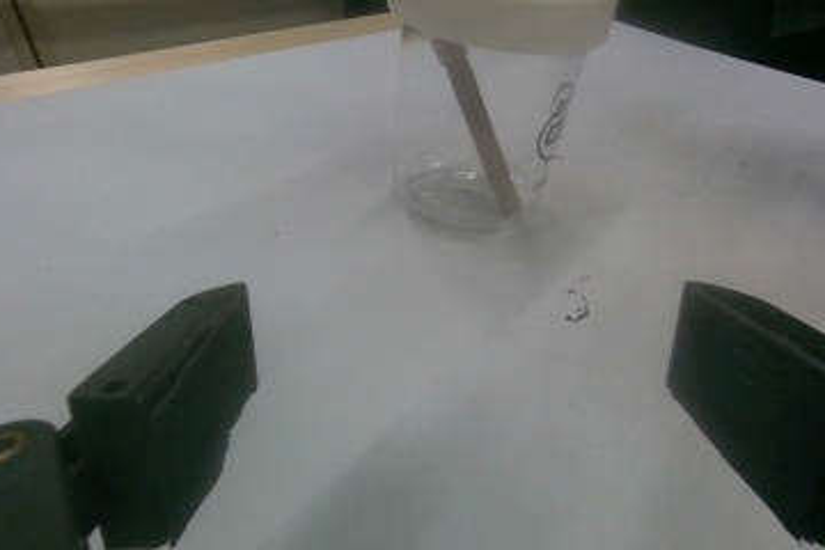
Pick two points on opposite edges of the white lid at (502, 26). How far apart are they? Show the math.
Actual span ≈ 6.6 cm
Opposite edges: (413, 26), (608, 26)
Span in the image = 608 - 413 = 195 px
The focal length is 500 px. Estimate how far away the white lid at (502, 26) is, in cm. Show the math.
Distance = focal length * actual span / span in the image = 500 * 6.6 / 195 = 16.9 cm
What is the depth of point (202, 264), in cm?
19.9
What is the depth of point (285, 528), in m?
0.128
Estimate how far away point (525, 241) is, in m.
0.229
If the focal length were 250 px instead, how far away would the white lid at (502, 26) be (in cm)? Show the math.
Distance = focal length * actual span / span in the image = 250 * 6.6 / 195 = 8.5 cm
